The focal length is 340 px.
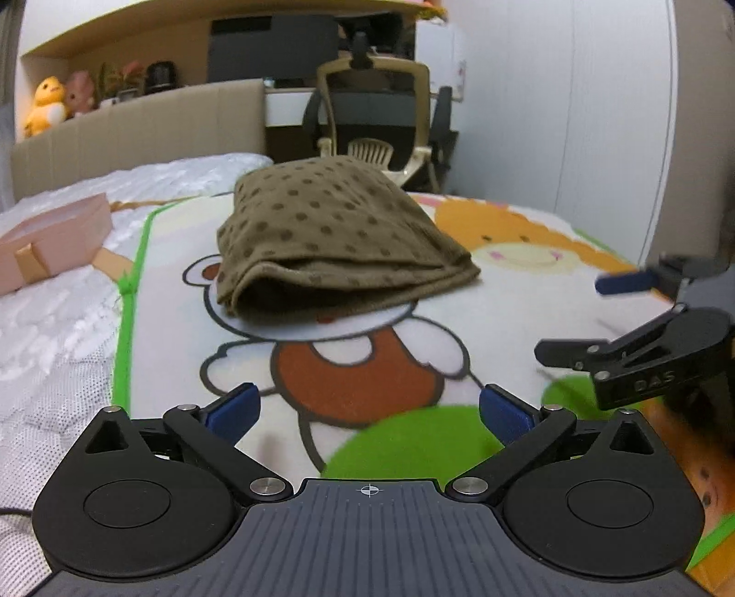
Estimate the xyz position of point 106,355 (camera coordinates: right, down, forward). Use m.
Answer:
(-0.186, 0.037, 0.192)

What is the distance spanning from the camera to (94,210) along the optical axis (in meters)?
0.340

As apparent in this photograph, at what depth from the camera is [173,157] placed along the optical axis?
1.211 meters

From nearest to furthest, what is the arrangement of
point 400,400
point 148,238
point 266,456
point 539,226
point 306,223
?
point 266,456
point 400,400
point 306,223
point 148,238
point 539,226

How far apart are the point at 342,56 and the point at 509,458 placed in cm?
194.4

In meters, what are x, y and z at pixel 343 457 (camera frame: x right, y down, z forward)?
(-0.012, 0.073, 0.153)

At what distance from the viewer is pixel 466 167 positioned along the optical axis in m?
1.557

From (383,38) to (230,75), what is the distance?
36.29 inches

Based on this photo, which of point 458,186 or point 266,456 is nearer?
point 266,456

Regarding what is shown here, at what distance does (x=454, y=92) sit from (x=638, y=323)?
160.5 cm

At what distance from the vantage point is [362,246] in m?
0.264

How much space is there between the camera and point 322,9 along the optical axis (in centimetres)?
140.2

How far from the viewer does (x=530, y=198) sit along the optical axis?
1.115m

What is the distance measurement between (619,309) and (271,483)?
1.227ft

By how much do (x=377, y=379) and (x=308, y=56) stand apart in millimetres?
1854

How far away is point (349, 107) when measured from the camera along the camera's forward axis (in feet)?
4.271

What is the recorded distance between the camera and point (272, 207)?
0.829 ft

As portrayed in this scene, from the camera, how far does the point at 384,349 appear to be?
0.227 meters

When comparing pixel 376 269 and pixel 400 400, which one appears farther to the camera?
pixel 376 269

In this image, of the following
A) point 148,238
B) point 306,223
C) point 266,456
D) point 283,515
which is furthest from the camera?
point 148,238

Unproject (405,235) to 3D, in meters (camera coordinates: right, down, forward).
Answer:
(0.033, -0.060, 0.296)

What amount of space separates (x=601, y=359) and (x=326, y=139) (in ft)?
4.710

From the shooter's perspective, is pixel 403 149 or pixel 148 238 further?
pixel 403 149
